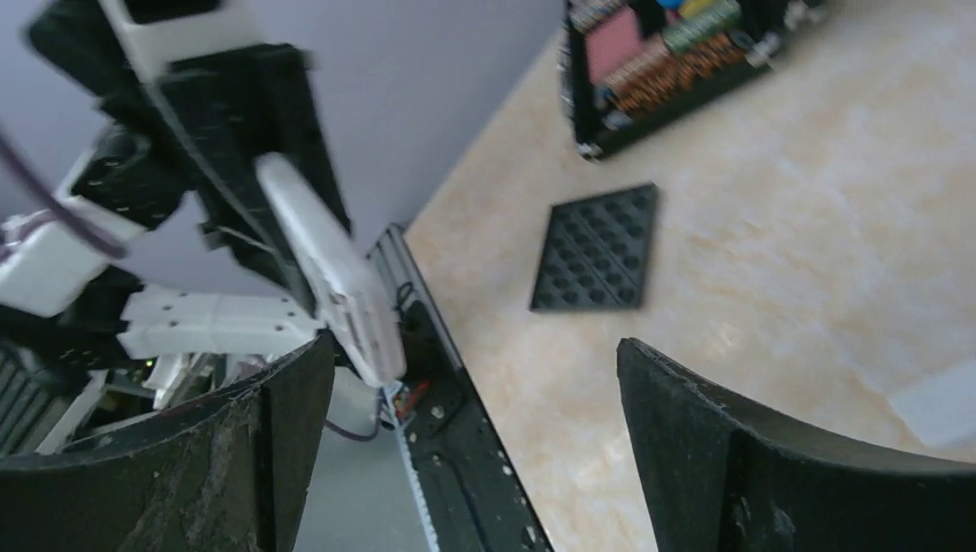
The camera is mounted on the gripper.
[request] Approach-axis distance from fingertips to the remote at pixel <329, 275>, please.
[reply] 1.2 inches
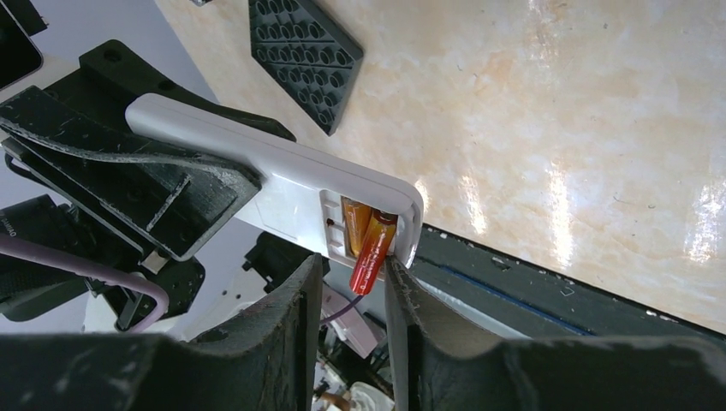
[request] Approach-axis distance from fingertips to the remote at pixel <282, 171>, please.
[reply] 0.6 inches
